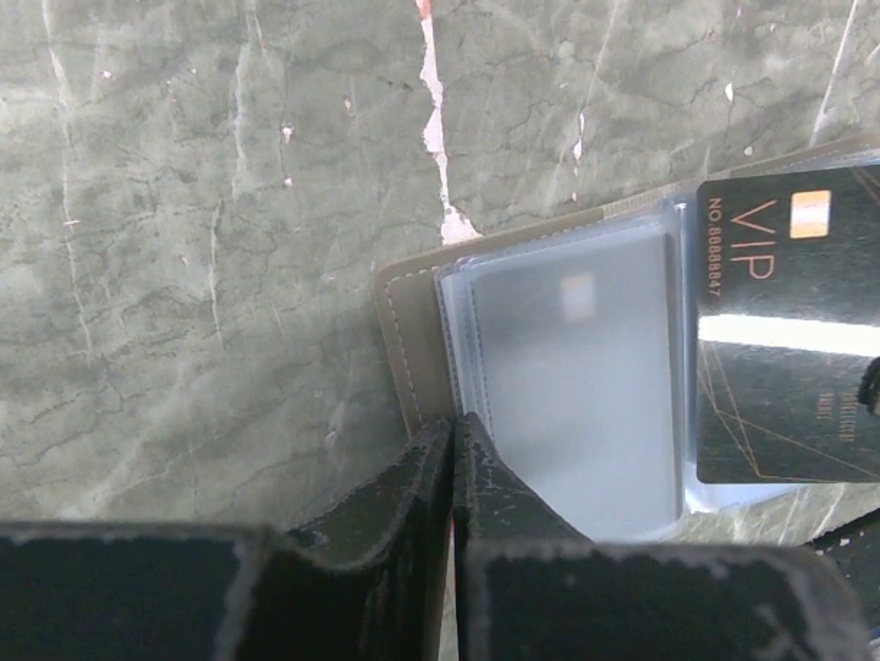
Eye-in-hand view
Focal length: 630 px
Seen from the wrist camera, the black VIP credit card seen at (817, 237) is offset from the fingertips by 8.8 cm to the right.
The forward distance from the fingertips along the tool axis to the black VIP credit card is 3.5 cm.
